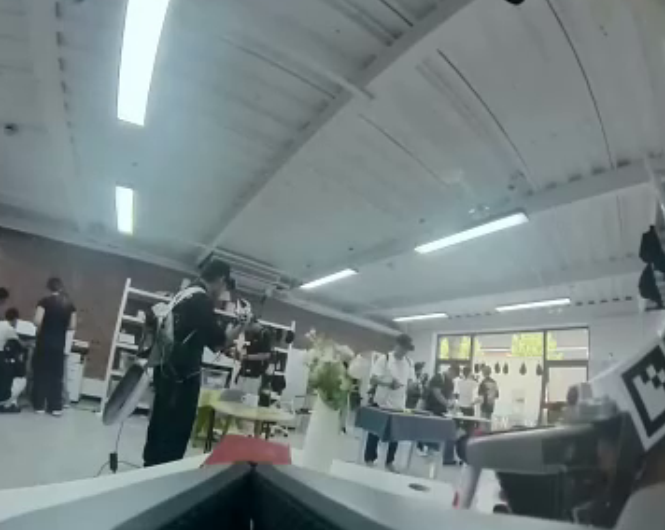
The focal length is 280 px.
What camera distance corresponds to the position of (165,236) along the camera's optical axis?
157.50 inches

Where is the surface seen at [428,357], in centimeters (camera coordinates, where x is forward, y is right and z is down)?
(509.9, 181.6, 161.1)

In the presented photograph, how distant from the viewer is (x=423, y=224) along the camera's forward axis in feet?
11.66

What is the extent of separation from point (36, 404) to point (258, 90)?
382.2 centimetres

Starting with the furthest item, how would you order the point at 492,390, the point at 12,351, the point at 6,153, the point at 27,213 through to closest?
the point at 492,390 > the point at 27,213 > the point at 6,153 > the point at 12,351

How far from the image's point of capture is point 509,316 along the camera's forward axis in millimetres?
5118

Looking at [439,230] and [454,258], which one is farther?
[454,258]

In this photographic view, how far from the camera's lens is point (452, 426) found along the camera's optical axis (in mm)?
2592

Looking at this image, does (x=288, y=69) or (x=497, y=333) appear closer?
(x=288, y=69)

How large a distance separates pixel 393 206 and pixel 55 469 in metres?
3.93

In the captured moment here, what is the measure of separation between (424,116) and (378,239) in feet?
6.49

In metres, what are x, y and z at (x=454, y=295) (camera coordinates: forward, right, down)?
(5.318, 2.272, 0.503)

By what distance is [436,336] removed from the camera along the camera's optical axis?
207.00 inches

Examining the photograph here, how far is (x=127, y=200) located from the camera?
2.45 m

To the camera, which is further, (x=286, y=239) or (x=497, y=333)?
(x=497, y=333)

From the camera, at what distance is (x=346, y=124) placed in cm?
225.7

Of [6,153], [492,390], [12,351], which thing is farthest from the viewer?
[492,390]

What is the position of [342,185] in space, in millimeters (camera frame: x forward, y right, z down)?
(2971, 118, -805)

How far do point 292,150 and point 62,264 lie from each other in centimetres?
382.3

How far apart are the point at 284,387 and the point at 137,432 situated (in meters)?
2.47

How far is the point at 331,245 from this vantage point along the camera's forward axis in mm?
4159

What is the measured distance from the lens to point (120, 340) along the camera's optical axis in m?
3.22

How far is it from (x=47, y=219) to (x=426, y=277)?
20.300ft
